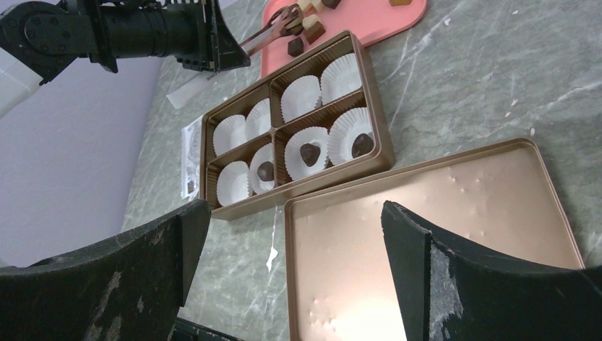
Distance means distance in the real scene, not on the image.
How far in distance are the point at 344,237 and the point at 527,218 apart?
0.203 meters

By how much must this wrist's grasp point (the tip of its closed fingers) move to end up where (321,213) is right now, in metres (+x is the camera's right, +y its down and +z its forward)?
(0.027, 0.044, 0.290)

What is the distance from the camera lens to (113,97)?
791mm

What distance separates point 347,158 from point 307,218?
0.105 meters

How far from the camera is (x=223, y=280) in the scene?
514 millimetres

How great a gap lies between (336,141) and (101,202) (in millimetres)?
644

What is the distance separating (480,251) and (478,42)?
0.380 m

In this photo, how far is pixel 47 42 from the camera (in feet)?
0.969

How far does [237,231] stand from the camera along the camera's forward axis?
526 mm

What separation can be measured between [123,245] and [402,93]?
398 mm

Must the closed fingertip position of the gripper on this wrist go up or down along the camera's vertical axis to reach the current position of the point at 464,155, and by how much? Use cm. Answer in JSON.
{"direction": "up", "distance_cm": 3.4}

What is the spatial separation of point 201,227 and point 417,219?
93 mm

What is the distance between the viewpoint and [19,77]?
291mm

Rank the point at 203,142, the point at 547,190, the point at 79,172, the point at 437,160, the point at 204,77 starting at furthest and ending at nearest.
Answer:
the point at 79,172
the point at 203,142
the point at 204,77
the point at 437,160
the point at 547,190

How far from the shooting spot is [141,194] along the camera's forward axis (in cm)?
75.2

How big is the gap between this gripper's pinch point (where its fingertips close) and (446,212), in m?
0.256

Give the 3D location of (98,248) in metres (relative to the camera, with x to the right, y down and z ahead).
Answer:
(-0.058, 0.022, 0.085)

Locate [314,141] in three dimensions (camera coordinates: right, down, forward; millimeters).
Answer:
(12, -42, 467)

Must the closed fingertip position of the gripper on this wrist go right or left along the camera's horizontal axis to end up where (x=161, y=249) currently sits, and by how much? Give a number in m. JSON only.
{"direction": "left", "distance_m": 0.042}

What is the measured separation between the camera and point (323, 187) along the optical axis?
43.5 cm

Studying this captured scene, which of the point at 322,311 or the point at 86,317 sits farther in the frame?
the point at 322,311

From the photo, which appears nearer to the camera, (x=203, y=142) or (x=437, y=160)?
(x=437, y=160)

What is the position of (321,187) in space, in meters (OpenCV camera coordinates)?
(0.022, 0.025, 0.434)

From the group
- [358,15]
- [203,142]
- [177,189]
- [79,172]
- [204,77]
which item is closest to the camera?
[204,77]

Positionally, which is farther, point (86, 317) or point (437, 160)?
point (437, 160)

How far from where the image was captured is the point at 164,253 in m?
0.103

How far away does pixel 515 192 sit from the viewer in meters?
0.312
